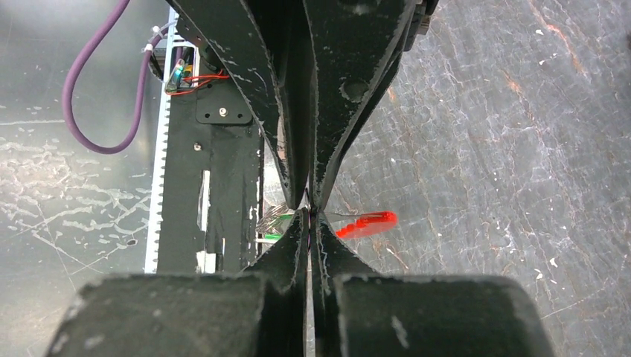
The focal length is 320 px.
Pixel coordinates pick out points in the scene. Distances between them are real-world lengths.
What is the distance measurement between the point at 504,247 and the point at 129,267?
0.440 meters

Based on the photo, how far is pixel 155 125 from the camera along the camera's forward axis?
0.396 m

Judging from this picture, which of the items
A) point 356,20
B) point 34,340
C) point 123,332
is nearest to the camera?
point 123,332

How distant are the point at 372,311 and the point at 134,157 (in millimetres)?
422

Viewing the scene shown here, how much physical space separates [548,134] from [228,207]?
0.418m

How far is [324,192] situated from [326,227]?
0.092ft

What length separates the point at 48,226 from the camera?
0.366m

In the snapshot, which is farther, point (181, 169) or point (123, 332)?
point (181, 169)

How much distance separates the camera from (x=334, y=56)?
7.9 cm

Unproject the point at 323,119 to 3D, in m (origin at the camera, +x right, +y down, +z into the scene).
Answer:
(0.003, -0.019, 0.103)

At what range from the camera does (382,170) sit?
15.67 inches

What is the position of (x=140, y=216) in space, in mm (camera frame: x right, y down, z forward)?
(-203, 43, 373)

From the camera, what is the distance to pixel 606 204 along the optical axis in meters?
0.400

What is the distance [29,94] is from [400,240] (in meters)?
0.491

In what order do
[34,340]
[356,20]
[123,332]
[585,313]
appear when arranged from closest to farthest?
[123,332]
[356,20]
[34,340]
[585,313]

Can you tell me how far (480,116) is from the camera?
41.8 centimetres

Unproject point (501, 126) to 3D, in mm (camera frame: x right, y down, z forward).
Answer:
(245, -70, 417)

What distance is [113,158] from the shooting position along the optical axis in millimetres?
386

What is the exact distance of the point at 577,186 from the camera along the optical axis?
40.4cm

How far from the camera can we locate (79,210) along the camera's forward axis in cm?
37.1

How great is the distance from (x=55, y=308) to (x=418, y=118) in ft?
1.565

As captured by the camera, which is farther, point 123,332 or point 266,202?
point 266,202

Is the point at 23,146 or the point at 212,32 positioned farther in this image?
the point at 23,146
